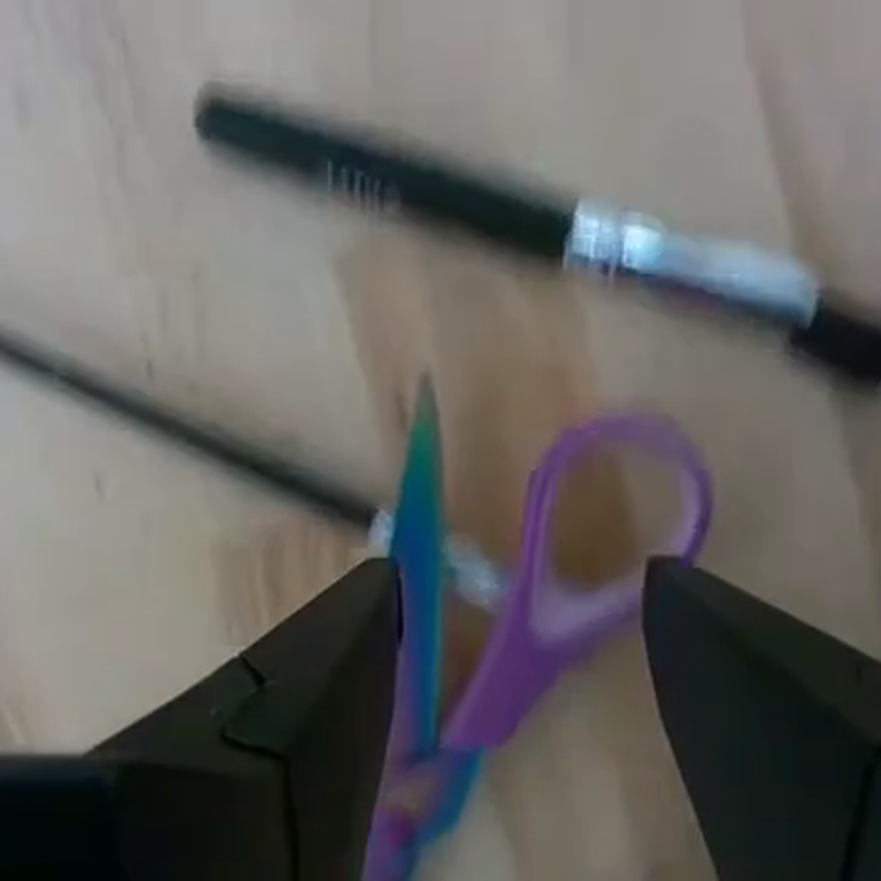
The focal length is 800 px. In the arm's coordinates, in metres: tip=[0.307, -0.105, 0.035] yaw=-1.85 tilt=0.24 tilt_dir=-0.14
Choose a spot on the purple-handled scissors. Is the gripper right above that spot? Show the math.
Purple-handled scissors: at (573, 551)
Where the gripper would land: (514, 527)
Offset right in the picture: about 0.012 m
Offset up in the picture: about -0.005 m
Picture right, in the arm's axes = (cos(yaw), sin(yaw)) = (cos(-1.85), sin(-1.85)) = (-0.276, -0.961)
Picture up, in the arm's axes = (-sin(yaw), cos(yaw)) = (0.961, -0.276)
Move = offset right * picture right + offset up * picture up = 0.012 * (-0.276, -0.961) + (-0.005) * (0.961, -0.276) = (-0.008, -0.010) m
Target = tip + move = (0.307, -0.105) + (-0.008, -0.010) = (0.299, -0.115) m
Distance to move = sqrt((-0.008)^2 + (-0.010)^2) = 0.013 m
Lined up (within 0.02 m)? 0.013 < 0.02, so yes
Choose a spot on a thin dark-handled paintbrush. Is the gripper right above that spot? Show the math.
Thin dark-handled paintbrush: at (128, 402)
Where the gripper would land: (514, 527)
Offset right in the picture: about -0.073 m
Offset up in the picture: about 0.024 m
Picture right, in the arm's axes = (cos(yaw), sin(yaw)) = (cos(-1.85), sin(-1.85)) = (-0.276, -0.961)
Picture up, in the arm's axes = (-sin(yaw), cos(yaw)) = (0.961, -0.276)
Move = offset right * picture right + offset up * picture up = -0.073 * (-0.276, -0.961) + 0.024 * (0.961, -0.276) = (0.043, 0.064) m
Target = tip + move = (0.307, -0.105) + (0.043, 0.064) = (0.350, -0.041) m
Distance to move = sqrt(0.043^2 + 0.064^2) = 0.077 m
Lined up (within 0.02 m)? 0.077 >= 0.02, so no
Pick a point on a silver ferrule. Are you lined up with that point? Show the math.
Silver ferrule: at (691, 263)
Where the gripper would land: (514, 527)
Offset right in the picture: about 0.031 m
Offset up in the picture: about 0.048 m
Picture right, in the arm's axes = (cos(yaw), sin(yaw)) = (cos(-1.85), sin(-1.85)) = (-0.276, -0.961)
Picture up, in the arm's axes = (-sin(yaw), cos(yaw)) = (0.961, -0.276)
Move = offset right * picture right + offset up * picture up = 0.031 * (-0.276, -0.961) + 0.048 * (0.961, -0.276) = (0.038, -0.043) m
Target = tip + move = (0.307, -0.105) + (0.038, -0.043) = (0.345, -0.148) m
Distance to move = sqrt(0.038^2 + (-0.043)^2) = 0.057 m
Lined up (within 0.02 m)? 0.057 >= 0.02, so no
